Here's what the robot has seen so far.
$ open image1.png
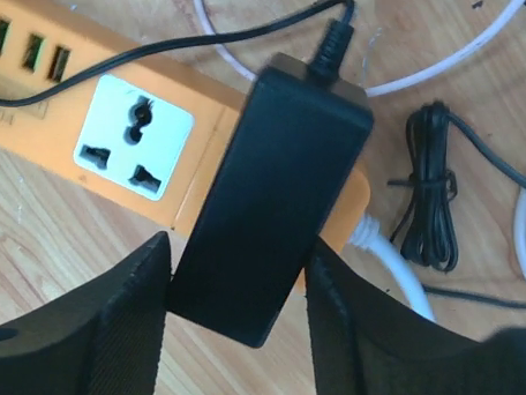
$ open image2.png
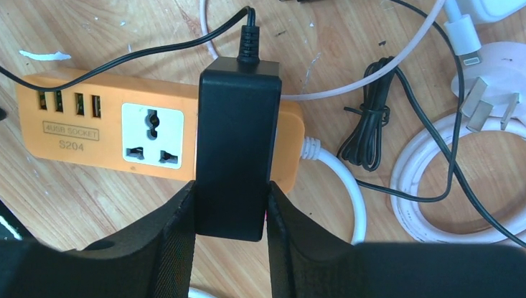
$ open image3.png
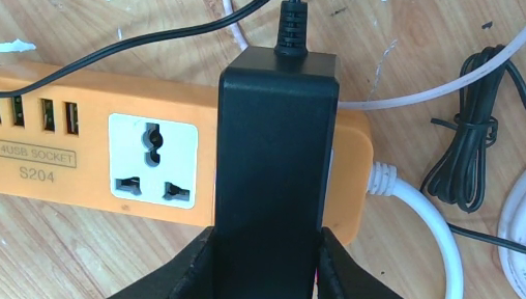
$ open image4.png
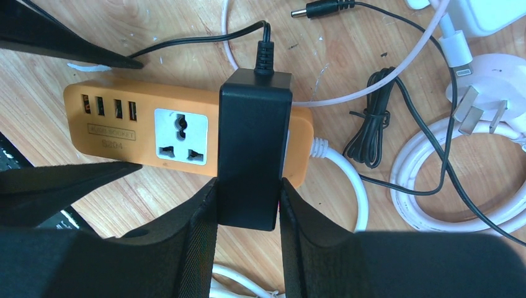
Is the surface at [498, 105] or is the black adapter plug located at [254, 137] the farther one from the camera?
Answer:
The surface at [498, 105] is further.
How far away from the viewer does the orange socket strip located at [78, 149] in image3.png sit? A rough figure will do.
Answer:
That's 17 cm.
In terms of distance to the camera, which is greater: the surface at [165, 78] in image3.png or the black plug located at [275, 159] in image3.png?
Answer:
The surface at [165, 78] in image3.png is the more distant one.
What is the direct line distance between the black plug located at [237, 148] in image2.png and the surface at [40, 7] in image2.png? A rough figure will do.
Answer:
Estimated: 16 cm.
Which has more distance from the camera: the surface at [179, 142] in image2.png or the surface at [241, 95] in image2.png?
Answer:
The surface at [179, 142] in image2.png is the more distant one.
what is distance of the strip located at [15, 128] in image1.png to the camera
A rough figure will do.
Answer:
Estimated at 17 cm.
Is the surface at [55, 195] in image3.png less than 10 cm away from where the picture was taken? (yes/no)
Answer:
No.
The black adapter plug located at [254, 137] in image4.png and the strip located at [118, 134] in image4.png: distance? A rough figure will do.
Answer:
Somewhere around 11 cm.
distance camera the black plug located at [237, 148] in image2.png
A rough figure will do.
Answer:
Looks like 12 cm.
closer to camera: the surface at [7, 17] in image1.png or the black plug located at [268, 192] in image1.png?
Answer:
The nearer one is the black plug located at [268, 192] in image1.png.
